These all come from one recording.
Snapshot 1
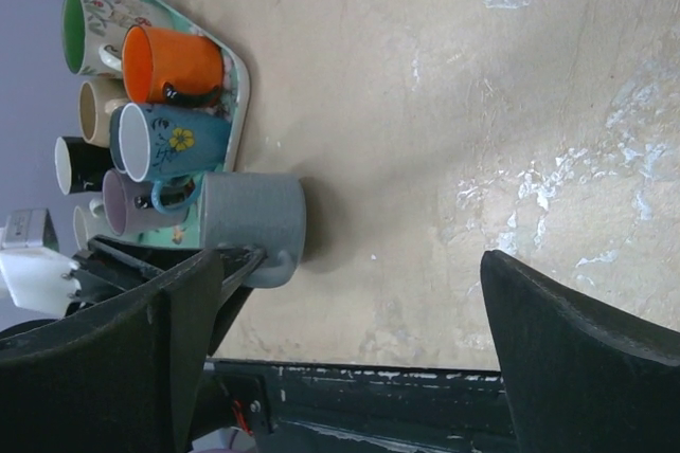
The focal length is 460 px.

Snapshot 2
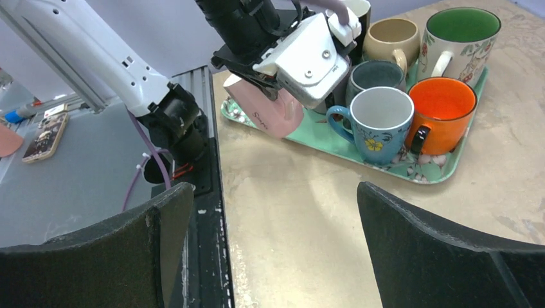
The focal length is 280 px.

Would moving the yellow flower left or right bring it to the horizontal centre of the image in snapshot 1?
right

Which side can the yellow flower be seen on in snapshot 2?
right

